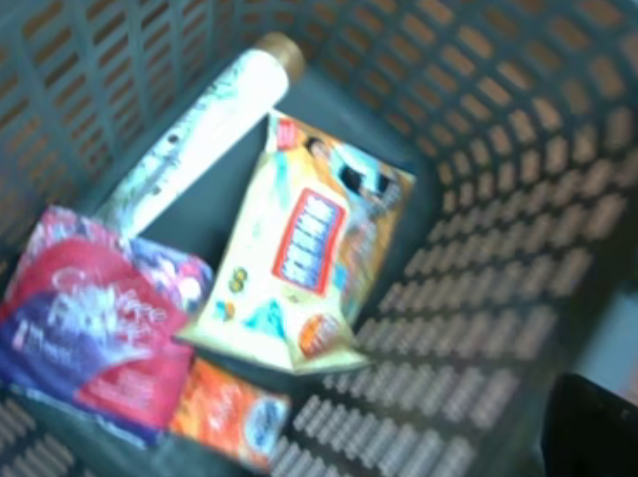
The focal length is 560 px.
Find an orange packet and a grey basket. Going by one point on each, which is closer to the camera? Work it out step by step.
Orange packet: pixel (232, 413), depth ≈ 38.5 cm
Grey basket: pixel (536, 38), depth ≈ 34.2 cm
Compare the depths: 34.2 < 38.5
Closer: grey basket
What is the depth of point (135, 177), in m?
0.433
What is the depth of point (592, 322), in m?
0.224
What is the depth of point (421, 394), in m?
0.290
